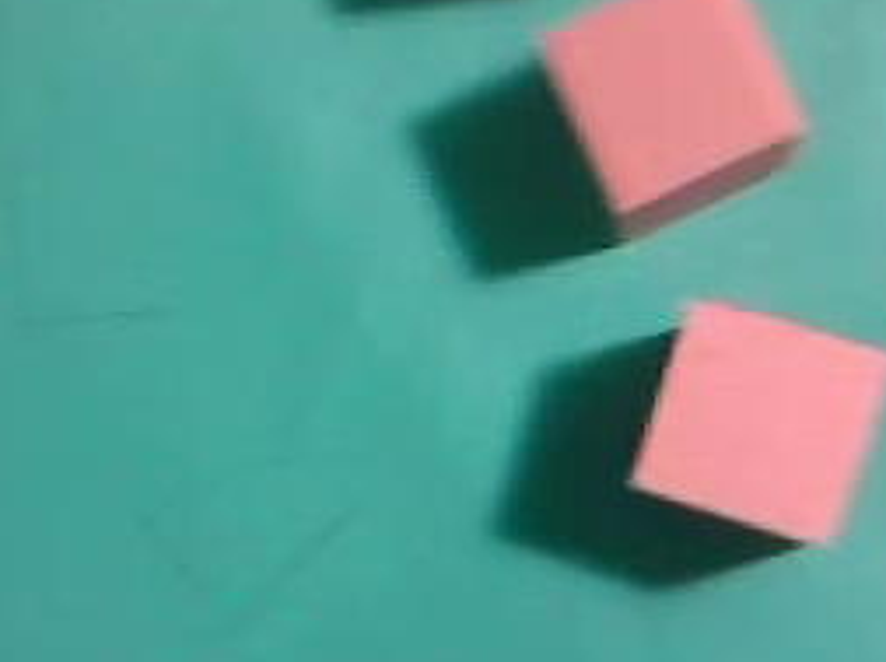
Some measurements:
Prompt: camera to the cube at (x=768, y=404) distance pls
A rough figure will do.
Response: Its depth is about 254 millimetres.

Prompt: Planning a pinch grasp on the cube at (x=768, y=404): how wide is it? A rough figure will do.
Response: The cube at (x=768, y=404): about 31 millimetres.

